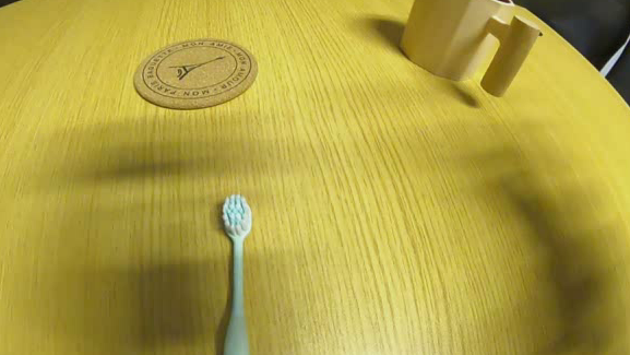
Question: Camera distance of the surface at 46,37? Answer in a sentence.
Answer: The range from the camera to the surface at 46,37 is 0.25 m.

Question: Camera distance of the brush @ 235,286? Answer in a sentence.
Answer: The range from the camera to the brush @ 235,286 is 0.15 m.

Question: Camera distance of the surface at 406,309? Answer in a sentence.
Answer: The range from the camera to the surface at 406,309 is 0.16 m.

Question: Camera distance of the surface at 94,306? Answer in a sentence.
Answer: The range from the camera to the surface at 94,306 is 0.13 m.

